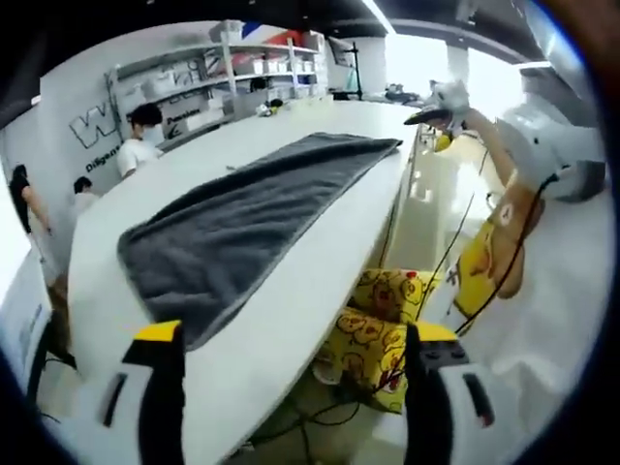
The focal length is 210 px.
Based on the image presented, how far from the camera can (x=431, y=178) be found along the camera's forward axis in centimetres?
211.8

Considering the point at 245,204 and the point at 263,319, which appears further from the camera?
the point at 245,204

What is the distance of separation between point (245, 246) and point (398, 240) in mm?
1403

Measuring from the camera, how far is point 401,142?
20.80 inches

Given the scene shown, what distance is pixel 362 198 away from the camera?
0.336m

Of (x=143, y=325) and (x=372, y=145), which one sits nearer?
(x=143, y=325)

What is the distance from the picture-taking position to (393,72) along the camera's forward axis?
147.63 inches

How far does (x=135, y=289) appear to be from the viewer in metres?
0.221

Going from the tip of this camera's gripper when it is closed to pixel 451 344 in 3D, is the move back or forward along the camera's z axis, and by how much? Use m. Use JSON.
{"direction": "back", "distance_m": 0.054}

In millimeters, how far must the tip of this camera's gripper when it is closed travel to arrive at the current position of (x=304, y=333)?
68

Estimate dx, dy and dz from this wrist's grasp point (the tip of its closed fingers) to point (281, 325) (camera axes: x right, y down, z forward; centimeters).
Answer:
(-2.2, 4.0, 6.0)

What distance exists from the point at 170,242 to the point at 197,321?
0.546 feet

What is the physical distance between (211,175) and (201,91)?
3547 mm

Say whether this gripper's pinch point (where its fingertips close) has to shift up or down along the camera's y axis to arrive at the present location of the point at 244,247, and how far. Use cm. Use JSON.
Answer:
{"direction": "up", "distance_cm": 3.2}

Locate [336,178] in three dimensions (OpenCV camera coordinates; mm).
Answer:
(59, -106, 382)

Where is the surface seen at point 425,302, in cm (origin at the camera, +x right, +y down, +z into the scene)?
(28.0, 16.2, 40.0)

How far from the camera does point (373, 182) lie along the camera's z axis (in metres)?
0.374

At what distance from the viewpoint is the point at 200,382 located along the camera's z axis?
0.450ft

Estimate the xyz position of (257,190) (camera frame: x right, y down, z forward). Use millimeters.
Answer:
(-92, -82, 372)

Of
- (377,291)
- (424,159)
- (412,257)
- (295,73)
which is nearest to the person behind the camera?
(377,291)

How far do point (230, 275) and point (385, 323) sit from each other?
0.366 metres

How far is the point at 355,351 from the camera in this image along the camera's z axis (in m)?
0.376

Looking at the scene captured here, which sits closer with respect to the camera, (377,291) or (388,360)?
(388,360)

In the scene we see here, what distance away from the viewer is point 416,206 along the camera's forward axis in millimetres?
1724

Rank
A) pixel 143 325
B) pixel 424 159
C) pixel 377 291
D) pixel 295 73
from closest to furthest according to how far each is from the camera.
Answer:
pixel 143 325 → pixel 377 291 → pixel 424 159 → pixel 295 73

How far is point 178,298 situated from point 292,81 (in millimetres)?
4568

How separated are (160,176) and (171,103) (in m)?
2.941
